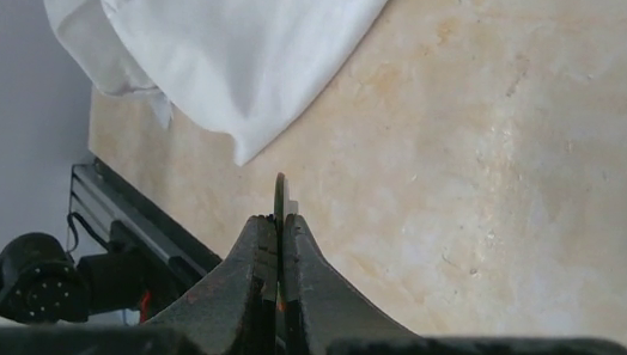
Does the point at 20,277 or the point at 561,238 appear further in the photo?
the point at 20,277

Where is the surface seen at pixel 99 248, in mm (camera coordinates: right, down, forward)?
(-291, 96, 695)

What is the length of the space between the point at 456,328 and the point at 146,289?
0.378 m

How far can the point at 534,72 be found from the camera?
0.765ft

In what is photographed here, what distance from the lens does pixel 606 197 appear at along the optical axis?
0.213 m

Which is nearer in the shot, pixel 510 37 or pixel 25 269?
pixel 510 37

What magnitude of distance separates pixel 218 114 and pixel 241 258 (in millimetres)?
268

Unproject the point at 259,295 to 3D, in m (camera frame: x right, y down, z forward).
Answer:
(-0.009, 0.020, 0.088)

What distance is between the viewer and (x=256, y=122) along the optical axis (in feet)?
1.172

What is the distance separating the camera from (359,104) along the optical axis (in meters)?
0.318

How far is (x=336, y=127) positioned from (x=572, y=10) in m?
0.154

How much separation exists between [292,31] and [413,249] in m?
0.159

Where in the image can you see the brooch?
[279,196]

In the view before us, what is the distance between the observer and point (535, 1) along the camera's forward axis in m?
0.231

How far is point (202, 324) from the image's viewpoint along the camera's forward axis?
2.93 inches

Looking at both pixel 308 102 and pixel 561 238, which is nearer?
pixel 561 238

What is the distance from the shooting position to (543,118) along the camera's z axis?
23.1 cm

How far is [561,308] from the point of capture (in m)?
0.229
